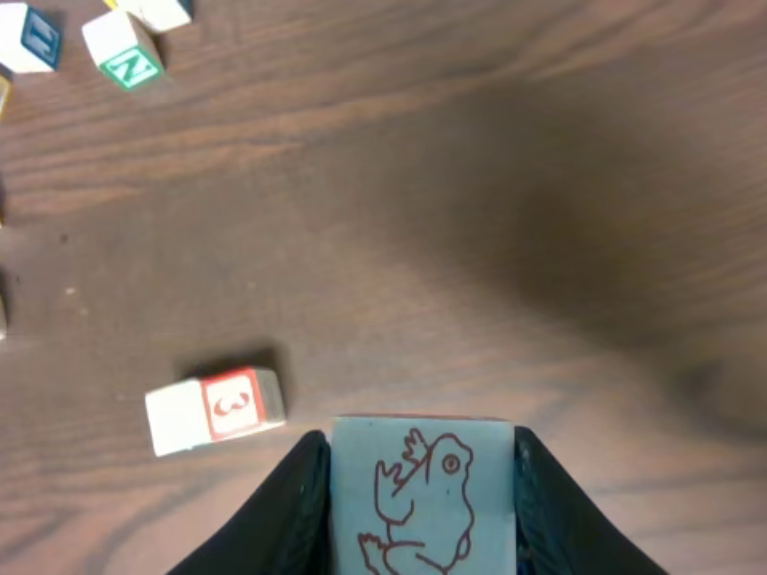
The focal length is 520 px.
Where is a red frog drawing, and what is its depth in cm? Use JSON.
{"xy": [424, 510], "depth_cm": 8.1}
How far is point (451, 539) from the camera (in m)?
0.080
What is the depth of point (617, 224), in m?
0.282
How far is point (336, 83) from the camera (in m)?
0.322
